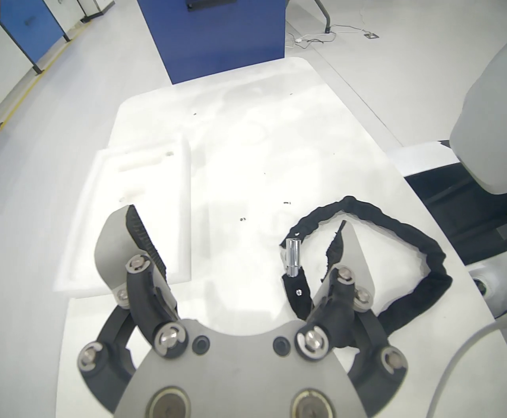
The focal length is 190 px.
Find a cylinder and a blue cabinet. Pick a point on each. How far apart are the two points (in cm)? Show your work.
Cylinder: at (291, 256), depth ~ 24.3 cm
Blue cabinet: at (218, 35), depth ~ 53.9 cm
Offset across the image ~ 59.9 cm
Depth offset = 53.9 - 24.3 = 29.6 cm
Distance = sqrt(offset across the image**2 + depth offset**2) = sqrt(59.9**2 + 29.6**2) = 66.8 cm
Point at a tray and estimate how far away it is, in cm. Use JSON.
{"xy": [131, 190], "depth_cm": 35.2}
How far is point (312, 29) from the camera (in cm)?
204.3
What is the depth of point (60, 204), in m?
1.238
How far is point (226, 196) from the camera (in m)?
0.350
